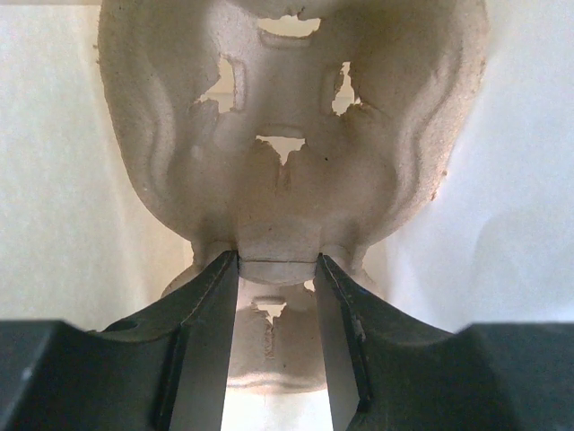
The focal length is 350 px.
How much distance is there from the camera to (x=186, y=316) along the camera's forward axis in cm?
8.0

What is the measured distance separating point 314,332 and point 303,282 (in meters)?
0.032

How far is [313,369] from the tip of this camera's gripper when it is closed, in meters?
0.055

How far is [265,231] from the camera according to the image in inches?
5.22

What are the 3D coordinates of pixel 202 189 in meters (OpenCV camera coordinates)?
(-0.028, -0.011, 0.129)

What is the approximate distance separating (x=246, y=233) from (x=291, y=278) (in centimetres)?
2.7

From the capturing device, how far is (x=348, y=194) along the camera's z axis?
0.136 metres

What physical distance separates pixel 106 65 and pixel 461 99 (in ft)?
0.312

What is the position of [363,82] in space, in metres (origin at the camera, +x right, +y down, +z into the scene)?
(0.028, -0.045, 0.116)

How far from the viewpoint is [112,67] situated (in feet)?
0.295

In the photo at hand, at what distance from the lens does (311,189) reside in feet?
0.449

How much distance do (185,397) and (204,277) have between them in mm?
47

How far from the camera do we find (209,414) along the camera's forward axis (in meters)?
0.091

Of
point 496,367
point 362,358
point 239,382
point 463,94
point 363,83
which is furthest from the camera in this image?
point 239,382

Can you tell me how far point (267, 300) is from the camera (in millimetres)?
160

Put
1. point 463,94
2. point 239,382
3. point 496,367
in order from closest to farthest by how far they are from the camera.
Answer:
point 496,367 → point 463,94 → point 239,382

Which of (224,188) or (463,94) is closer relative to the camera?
(463,94)

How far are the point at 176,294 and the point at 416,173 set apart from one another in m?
0.083

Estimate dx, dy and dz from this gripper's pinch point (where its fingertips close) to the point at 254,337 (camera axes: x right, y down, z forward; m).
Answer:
(-0.010, 0.036, 0.011)

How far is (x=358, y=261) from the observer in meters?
0.143

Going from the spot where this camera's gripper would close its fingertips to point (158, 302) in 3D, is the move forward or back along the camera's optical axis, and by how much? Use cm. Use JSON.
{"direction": "back", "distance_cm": 5.9}

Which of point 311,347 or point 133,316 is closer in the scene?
point 133,316

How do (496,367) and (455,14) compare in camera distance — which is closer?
(496,367)

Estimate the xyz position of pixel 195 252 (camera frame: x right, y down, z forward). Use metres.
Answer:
(-0.033, 0.013, 0.135)

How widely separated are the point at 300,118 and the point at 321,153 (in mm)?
16

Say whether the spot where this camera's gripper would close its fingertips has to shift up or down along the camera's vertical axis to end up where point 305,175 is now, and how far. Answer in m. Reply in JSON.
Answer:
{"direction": "up", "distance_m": 0.035}

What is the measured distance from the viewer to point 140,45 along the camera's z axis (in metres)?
0.088
